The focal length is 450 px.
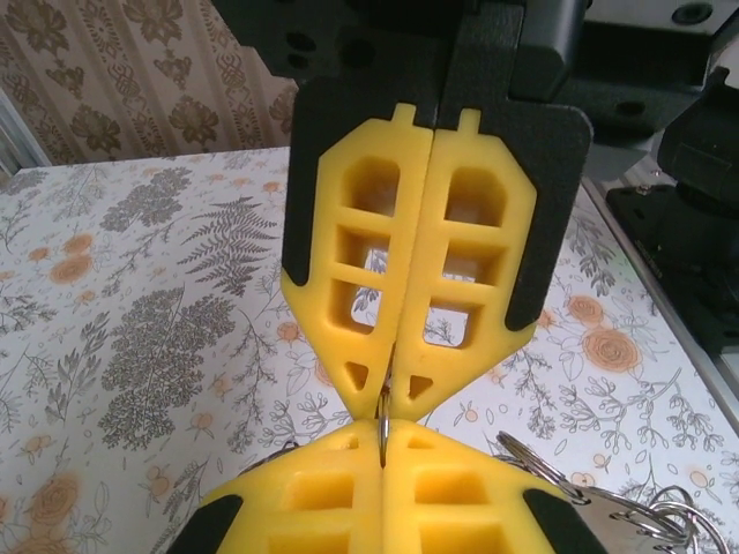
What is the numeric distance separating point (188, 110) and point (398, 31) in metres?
0.615

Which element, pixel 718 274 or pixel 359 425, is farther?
pixel 718 274

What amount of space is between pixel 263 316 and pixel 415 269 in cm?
31.7

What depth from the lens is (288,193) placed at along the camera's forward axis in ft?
0.286

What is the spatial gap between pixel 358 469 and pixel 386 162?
5.3cm

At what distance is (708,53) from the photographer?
92 mm

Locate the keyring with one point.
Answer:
(382,431)

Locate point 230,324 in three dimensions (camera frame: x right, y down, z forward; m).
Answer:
(-0.121, 0.040, 0.380)

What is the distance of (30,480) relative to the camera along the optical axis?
0.972 ft

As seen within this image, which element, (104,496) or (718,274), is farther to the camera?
(718,274)

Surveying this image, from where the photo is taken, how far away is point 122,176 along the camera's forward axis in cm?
57.3

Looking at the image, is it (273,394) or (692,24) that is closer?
(692,24)

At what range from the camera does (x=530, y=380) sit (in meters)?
0.321

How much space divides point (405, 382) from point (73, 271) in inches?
18.50

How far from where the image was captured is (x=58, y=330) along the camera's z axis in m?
0.391

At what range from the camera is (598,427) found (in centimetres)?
29.2

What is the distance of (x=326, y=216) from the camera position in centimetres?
8.6

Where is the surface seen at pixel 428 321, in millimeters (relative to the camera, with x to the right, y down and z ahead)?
(45, 36, 366)
